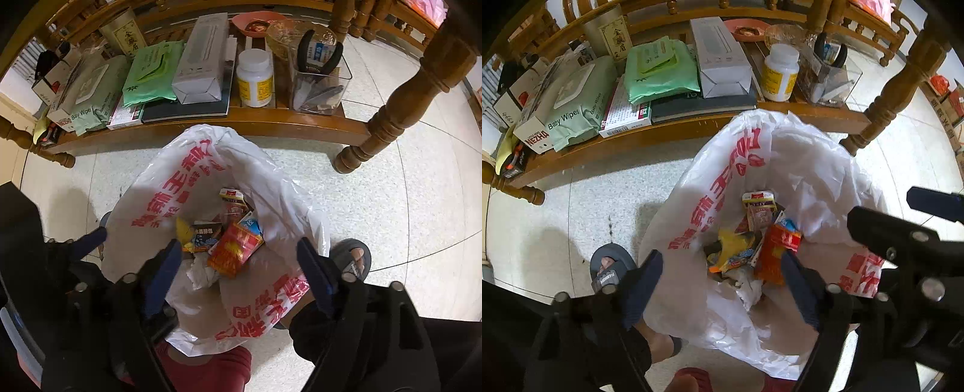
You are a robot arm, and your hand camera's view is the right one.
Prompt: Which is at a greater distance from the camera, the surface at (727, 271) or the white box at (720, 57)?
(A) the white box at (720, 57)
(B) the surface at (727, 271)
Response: B

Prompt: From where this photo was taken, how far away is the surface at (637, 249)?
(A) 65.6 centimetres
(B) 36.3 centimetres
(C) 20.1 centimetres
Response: B

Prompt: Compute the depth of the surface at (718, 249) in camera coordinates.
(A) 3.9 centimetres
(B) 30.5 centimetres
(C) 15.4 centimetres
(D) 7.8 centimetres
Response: B

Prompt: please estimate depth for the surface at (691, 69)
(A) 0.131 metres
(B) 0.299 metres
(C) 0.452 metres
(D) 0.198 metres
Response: D

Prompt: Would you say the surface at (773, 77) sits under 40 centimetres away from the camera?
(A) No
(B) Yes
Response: B

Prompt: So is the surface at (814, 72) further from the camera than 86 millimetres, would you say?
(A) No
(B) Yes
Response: B

